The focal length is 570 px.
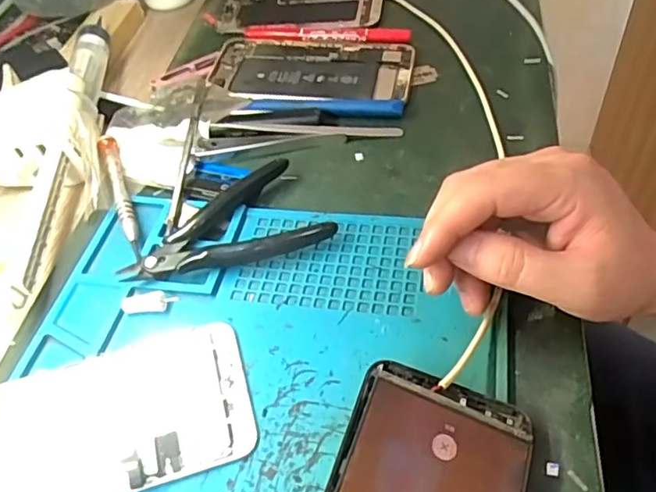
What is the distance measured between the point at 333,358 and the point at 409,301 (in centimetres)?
5.2

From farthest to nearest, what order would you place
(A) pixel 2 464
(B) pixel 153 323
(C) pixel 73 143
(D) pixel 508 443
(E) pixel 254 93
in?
1. (E) pixel 254 93
2. (C) pixel 73 143
3. (B) pixel 153 323
4. (A) pixel 2 464
5. (D) pixel 508 443

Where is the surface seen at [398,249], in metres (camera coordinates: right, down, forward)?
(0.041, 0.002, 0.327)

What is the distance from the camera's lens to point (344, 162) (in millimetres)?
386

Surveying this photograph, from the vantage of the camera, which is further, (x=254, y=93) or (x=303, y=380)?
(x=254, y=93)

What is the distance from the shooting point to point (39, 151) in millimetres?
378

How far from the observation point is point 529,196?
238 millimetres

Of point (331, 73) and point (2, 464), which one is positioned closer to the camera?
point (2, 464)

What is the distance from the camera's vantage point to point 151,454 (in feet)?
0.843

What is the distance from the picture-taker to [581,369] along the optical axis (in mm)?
268

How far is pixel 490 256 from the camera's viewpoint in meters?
0.247

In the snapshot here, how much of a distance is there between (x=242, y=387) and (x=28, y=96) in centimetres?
26.2

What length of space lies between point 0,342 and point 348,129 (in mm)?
248

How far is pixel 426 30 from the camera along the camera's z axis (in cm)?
47.2

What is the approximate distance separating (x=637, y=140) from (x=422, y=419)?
108.4 centimetres

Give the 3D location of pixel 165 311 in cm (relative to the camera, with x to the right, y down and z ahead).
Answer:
(-8.9, 3.6, 31.5)

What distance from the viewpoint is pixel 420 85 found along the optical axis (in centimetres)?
43.0

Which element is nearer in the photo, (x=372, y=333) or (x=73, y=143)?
(x=372, y=333)

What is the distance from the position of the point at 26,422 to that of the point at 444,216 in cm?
21.9

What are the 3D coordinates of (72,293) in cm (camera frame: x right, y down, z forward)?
(-14.5, 2.7, 33.0)

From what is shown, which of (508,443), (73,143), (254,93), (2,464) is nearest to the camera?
(508,443)

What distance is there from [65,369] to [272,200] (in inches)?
6.01

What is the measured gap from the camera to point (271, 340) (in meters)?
0.297
